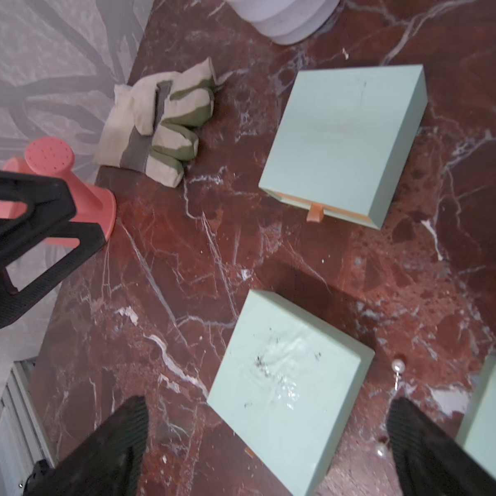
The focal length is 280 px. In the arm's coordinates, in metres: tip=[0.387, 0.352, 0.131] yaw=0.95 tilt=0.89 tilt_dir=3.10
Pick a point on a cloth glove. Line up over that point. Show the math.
Cloth glove: pixel (160, 129)
Going straight down, the gripper lands at: (349, 373)
Offset right in the image ~ -0.234 m
Offset up in the image ~ 0.255 m
Image right, in the arm's axes = (cos(yaw), sin(yaw)) = (cos(0.95), sin(0.95)) = (0.582, 0.813)
Image up, in the arm's axes = (-sin(yaw), cos(yaw)) = (-0.813, 0.582)
Move = offset right * image right + offset up * image up = -0.234 * (0.582, 0.813) + 0.255 * (-0.813, 0.582) = (-0.344, -0.042) m
New position = tip + move = (0.387, 0.352) + (-0.344, -0.042) = (0.043, 0.310) m
Distance to move = sqrt((-0.344)**2 + (-0.042)**2) = 0.347 m
Lined up to begin with (within 0.02 m)? 0.347 >= 0.02, so no
